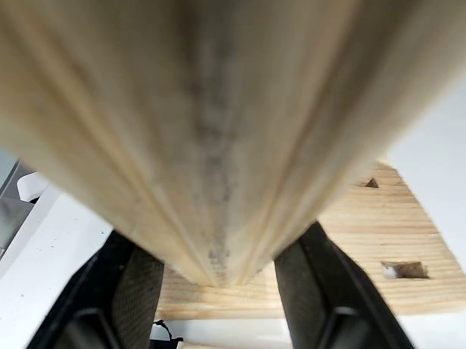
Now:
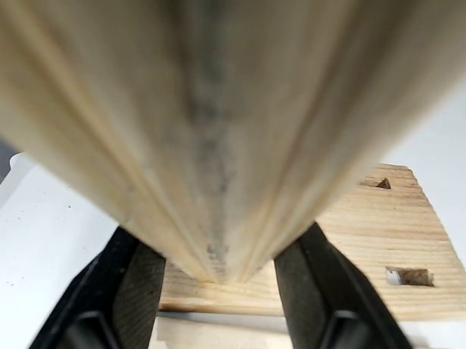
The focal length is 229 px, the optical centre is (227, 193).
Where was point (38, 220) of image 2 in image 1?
[71, 245]
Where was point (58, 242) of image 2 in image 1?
hidden
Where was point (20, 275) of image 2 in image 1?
hidden
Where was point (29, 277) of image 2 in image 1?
hidden
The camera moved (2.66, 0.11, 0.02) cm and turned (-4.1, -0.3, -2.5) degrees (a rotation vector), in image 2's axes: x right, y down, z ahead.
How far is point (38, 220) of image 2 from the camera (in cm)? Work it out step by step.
In image 1: (71, 245)
Lens distortion: small
Corrected for the turn = (71, 245) rotated by (4.1, 0.3, 2.5) degrees = (73, 221)
Parallax in x = 73 - 38 = 35 px
Pixels from centre = 73 - 227 = -154 px
Depth = (focal length × move right - pixels from centre × move ahead) / parallax = (229 × 2.66 - (-154) × 0.02) / 35 = (609.14 - (-3.08)) / 35 = 612.22 / 35 = 17.5 cm
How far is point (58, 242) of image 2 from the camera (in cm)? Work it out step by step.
In image 1: hidden, so can't triangulate
Estimated depth ≈ 16.5 cm
